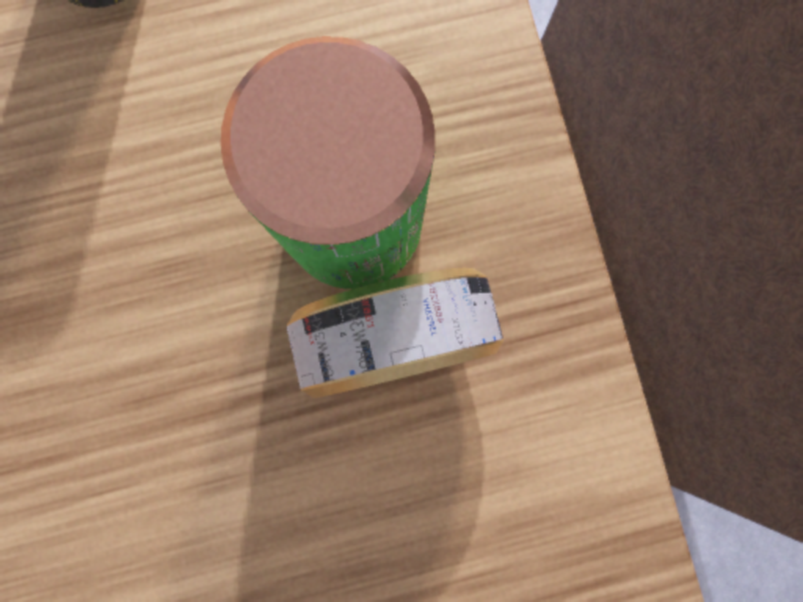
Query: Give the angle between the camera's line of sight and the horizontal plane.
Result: 84°
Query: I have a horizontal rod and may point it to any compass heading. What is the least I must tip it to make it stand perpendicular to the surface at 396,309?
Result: 88°
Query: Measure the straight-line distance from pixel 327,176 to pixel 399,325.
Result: 0.060 meters
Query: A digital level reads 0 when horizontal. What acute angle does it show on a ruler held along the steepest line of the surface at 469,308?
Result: 43°
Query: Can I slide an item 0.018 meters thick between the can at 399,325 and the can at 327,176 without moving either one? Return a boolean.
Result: false
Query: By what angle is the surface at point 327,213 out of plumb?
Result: 90°
